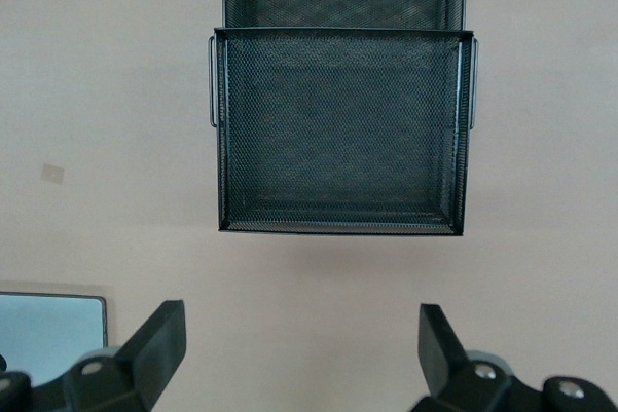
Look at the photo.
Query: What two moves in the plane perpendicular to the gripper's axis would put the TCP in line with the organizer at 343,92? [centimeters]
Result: 3.1 cm right, 11.5 cm up
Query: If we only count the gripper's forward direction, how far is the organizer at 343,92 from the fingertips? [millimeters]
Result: roughly 380 mm
